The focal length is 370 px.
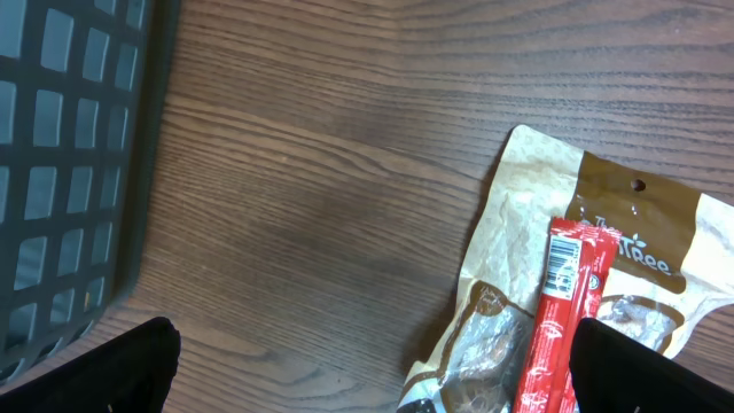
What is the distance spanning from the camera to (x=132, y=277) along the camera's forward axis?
11.30 inches

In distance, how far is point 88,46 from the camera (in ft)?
0.62

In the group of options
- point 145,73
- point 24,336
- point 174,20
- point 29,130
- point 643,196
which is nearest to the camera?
point 29,130

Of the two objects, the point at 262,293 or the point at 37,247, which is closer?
the point at 37,247

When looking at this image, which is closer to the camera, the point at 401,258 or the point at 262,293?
the point at 401,258

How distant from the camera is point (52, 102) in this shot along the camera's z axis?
176 millimetres

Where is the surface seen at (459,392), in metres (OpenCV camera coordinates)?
(0.056, 0.114, 0.229)

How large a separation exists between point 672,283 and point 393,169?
0.17 metres

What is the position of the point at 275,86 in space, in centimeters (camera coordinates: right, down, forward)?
(-6.4, -8.5, 25.9)

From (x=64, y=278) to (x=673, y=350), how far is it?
1.172ft

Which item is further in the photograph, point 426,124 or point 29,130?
point 426,124

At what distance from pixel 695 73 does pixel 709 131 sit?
0.03m

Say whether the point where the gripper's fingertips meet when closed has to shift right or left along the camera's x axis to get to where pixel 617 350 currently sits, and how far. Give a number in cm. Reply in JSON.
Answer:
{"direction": "right", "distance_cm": 4.9}

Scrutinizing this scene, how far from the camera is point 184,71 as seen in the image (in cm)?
27.0

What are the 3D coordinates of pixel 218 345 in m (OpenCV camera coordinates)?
(-0.116, 0.107, 0.287)

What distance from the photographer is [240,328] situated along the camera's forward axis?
11.09 inches

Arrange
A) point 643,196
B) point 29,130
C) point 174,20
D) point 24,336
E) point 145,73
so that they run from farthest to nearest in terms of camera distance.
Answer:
1. point 174,20
2. point 145,73
3. point 643,196
4. point 24,336
5. point 29,130

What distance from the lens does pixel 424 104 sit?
242 mm

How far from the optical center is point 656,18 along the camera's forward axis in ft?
0.70

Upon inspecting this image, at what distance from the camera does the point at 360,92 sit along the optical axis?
0.816ft

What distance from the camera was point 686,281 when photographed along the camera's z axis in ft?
0.68

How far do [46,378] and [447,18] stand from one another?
25.0 centimetres

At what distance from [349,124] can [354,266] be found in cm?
9.8

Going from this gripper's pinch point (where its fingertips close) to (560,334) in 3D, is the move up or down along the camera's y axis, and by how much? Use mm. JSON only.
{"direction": "down", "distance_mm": 36}

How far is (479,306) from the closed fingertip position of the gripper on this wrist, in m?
0.16

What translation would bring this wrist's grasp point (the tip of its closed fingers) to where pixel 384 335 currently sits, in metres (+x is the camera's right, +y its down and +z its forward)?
(0.013, 0.056, 0.166)

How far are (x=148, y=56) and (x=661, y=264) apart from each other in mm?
338
